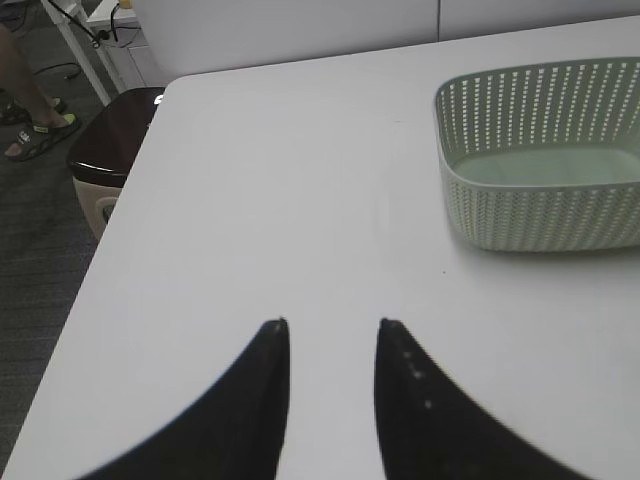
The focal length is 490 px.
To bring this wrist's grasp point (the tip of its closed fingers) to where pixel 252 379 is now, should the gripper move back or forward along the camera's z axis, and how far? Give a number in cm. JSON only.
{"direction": "back", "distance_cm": 3.2}

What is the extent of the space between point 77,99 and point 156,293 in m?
1.700

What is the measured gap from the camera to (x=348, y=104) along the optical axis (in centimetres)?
55.4

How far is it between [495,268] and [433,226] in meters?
0.063

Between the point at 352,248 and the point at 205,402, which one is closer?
the point at 205,402

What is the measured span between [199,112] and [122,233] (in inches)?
7.43

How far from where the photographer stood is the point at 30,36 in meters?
2.240

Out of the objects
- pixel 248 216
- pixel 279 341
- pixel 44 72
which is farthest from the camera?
pixel 44 72

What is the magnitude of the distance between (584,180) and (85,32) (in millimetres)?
870

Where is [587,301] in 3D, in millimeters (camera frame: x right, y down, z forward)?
(193, 56, 357)

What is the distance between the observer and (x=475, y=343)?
34.8 cm

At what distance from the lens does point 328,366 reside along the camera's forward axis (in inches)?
13.80

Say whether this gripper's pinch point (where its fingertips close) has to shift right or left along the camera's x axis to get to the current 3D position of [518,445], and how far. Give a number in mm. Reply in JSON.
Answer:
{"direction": "right", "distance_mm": 25}

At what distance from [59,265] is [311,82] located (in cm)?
96.8

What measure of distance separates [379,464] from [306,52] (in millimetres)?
507

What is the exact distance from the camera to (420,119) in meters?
0.518

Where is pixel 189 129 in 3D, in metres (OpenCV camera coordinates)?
(-0.149, -0.107, 0.562)

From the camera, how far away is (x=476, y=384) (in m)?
0.329

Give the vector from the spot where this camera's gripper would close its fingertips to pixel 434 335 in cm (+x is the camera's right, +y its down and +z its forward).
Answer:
(8.0, 4.5, 23.6)

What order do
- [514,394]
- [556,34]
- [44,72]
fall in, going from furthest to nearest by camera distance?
[44,72] > [556,34] > [514,394]

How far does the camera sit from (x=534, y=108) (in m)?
0.445

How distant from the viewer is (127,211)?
483mm

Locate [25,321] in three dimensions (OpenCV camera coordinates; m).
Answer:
(-0.678, 0.225, 1.144)

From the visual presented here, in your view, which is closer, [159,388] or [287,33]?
[159,388]

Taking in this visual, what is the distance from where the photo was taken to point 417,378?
0.290 feet

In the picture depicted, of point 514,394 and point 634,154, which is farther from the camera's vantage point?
point 634,154

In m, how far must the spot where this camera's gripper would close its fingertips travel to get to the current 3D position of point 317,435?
0.225
